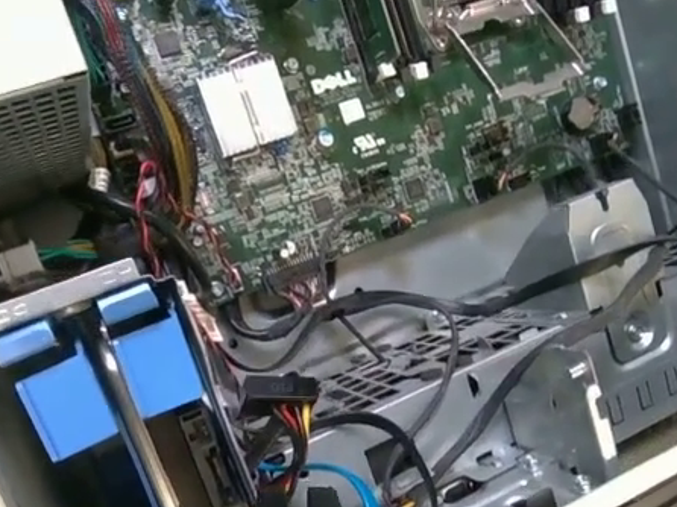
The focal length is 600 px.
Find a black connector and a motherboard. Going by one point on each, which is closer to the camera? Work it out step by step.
Black connector: pixel (264, 392), depth ≈ 18.6 cm
Motherboard: pixel (319, 120), depth ≈ 33.3 cm
Depths: 18.6 < 33.3
Closer to the camera: black connector
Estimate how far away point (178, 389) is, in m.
0.184
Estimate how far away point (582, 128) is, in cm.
37.0
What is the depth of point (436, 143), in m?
0.352
